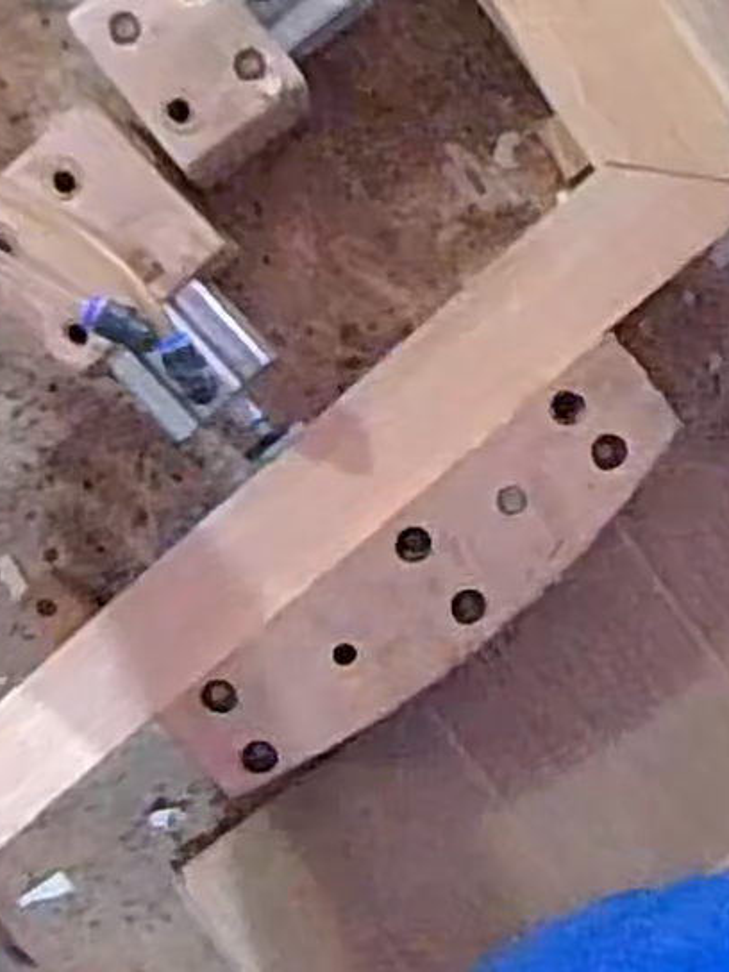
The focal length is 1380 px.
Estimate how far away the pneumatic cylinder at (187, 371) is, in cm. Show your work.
Opposite edges: (108, 298), (253, 462)
True span ≈ 9.0 cm
Span in the image = √((253 - 108)² + (462 - 298)²) = 219 px
Depth = focal length × true span / span in the image = 1380 × 9.0 / 219 = 56.7 cm
